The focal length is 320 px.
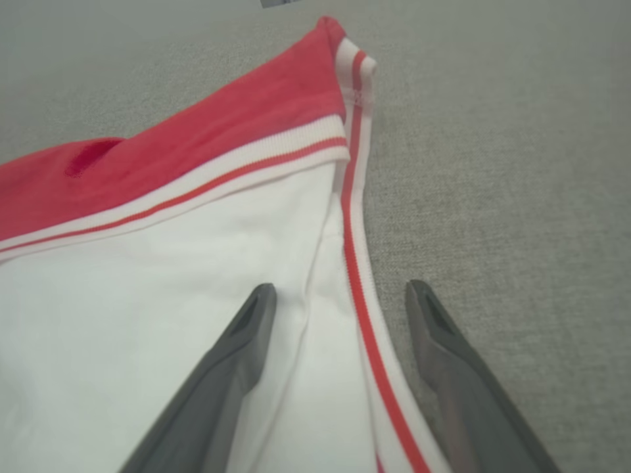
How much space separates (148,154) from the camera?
5.38 inches

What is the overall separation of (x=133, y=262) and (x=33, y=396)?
5.2 cm

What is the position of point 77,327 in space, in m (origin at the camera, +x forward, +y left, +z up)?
(0.112, 0.081, -0.031)

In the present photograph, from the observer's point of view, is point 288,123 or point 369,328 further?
point 288,123

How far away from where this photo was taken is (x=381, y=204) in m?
0.118

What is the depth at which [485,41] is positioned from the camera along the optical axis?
16.2 centimetres

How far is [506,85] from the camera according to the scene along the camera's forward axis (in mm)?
138

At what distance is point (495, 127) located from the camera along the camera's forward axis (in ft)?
0.412

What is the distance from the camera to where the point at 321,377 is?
87mm

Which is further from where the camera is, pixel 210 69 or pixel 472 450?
pixel 210 69

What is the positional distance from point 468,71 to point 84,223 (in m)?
0.176

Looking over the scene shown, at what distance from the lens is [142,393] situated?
9.7 centimetres

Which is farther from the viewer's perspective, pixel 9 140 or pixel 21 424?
pixel 9 140

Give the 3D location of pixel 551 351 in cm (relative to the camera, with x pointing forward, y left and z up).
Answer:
(8.0, -6.3, -3.1)

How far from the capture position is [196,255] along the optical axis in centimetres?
11.5

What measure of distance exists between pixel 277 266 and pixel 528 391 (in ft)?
0.260

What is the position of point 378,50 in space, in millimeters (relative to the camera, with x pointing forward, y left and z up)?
(179, -34, 99)

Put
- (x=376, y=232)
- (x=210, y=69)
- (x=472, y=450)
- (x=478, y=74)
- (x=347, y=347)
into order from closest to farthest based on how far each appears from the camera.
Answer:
1. (x=472, y=450)
2. (x=347, y=347)
3. (x=376, y=232)
4. (x=478, y=74)
5. (x=210, y=69)

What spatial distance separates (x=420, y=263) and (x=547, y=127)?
0.076m

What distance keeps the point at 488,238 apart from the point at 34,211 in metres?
0.174

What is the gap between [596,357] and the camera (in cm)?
7.7

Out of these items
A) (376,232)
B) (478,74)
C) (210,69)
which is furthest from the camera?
(210,69)

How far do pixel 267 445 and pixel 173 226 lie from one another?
81mm
